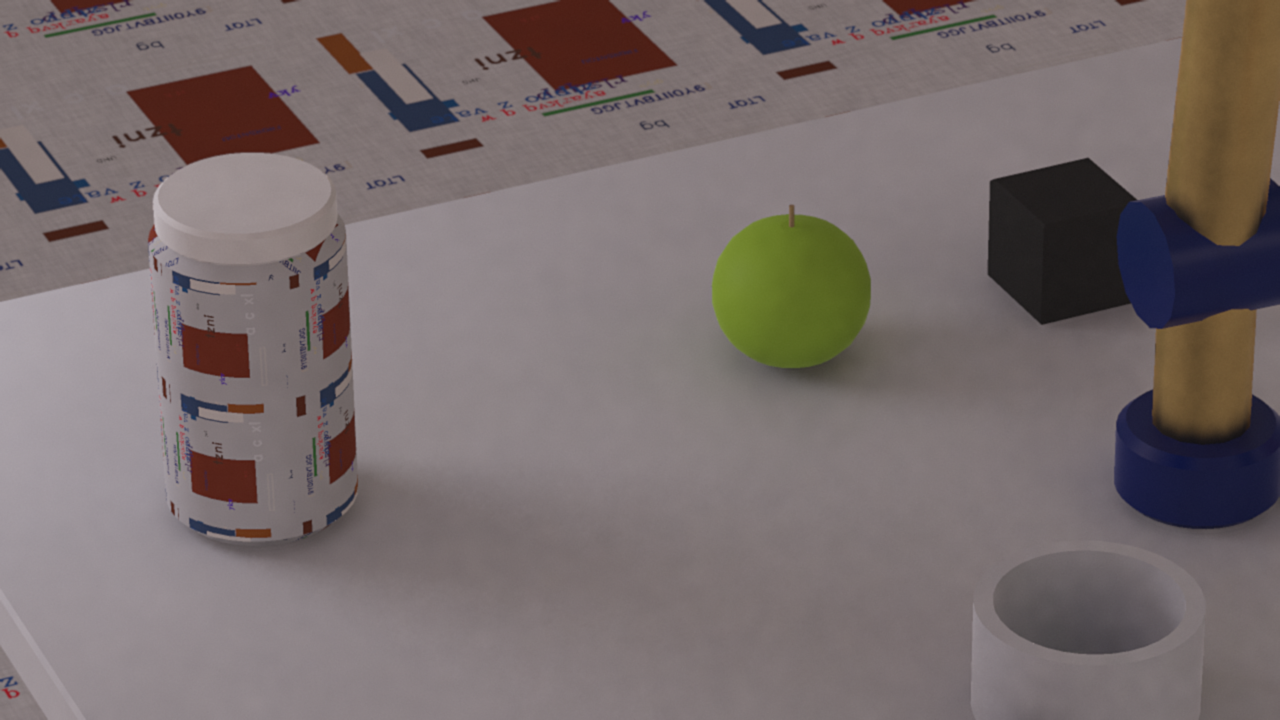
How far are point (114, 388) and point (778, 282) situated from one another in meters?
0.300

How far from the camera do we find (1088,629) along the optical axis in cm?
198.8

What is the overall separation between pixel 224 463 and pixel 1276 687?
44.3 cm

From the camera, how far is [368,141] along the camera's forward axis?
3.742 m

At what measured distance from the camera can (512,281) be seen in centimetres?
226.8

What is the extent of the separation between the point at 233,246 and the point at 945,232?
1.430 ft

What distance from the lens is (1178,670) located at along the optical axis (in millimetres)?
1915

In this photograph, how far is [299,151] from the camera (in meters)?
3.729

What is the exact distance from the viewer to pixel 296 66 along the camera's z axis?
385.5cm

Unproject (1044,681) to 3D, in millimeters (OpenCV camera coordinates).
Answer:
(157, 125, 1906)

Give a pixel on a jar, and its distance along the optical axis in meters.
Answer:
[253,348], 2.016 meters

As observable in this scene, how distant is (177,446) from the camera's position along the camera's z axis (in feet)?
6.750

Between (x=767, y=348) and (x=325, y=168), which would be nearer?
(x=767, y=348)

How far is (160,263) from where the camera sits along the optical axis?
2017 mm

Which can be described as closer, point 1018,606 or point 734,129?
point 1018,606

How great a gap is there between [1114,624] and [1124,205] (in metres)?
0.293

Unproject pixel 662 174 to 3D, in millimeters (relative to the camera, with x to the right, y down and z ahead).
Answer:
(11, -89, 2358)

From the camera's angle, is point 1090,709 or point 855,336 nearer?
point 1090,709
